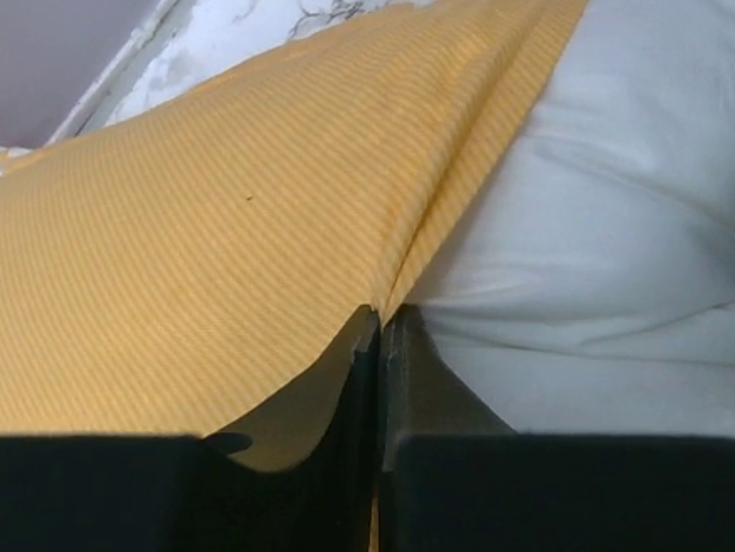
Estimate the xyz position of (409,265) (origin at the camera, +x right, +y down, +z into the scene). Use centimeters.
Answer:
(1.0, -0.3, 14.9)

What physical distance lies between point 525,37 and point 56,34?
0.440 metres

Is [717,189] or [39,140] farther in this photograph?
[39,140]

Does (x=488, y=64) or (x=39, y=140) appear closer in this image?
(x=488, y=64)

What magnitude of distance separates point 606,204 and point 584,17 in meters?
0.059

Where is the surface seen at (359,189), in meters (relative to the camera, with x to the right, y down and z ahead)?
(-0.002, -0.022, 0.164)

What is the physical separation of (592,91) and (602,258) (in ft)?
0.145

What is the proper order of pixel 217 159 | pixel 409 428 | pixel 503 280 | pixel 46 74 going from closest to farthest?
pixel 409 428 < pixel 503 280 < pixel 217 159 < pixel 46 74

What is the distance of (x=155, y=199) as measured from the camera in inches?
7.83

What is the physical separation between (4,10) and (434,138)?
0.428 meters

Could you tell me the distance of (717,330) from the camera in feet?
0.526

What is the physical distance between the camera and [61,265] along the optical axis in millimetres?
207

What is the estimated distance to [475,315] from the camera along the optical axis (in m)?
0.151

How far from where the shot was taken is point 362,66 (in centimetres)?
19.1

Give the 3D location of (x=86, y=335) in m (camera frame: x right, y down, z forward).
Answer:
(-0.076, 0.016, 0.187)

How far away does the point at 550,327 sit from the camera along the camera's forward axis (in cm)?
15.3

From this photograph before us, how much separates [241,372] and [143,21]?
17.93 inches

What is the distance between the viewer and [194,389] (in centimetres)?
16.0

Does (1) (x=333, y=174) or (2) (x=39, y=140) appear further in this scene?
(2) (x=39, y=140)

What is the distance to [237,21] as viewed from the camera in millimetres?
479

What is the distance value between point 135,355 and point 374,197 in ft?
0.242

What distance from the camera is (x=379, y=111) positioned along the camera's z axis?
0.572 feet

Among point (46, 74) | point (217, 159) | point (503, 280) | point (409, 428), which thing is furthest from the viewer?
point (46, 74)
